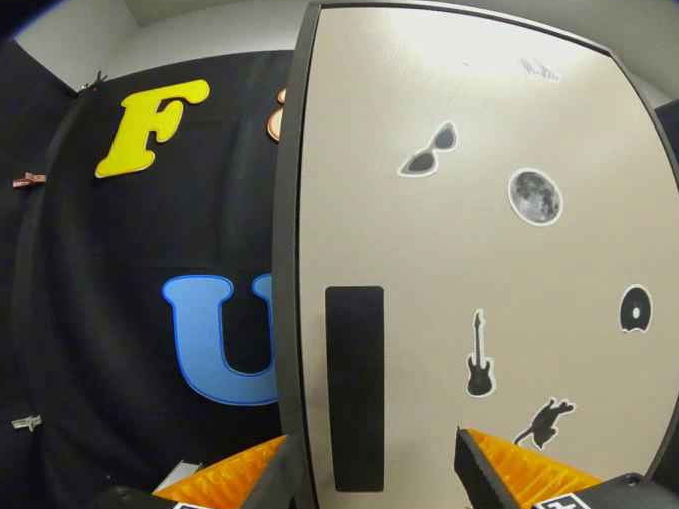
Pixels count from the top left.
[request] Judging by the image, how wide do you think the dark vertical handle is, in m? Roughly is fine.
[reply] about 0.04 metres
[request] Now find how far the dark vertical handle near [355, 389] is from the cabinet door near [487, 323]. (Unit: m) Roughly is fine.
[reply] about 0.10 metres
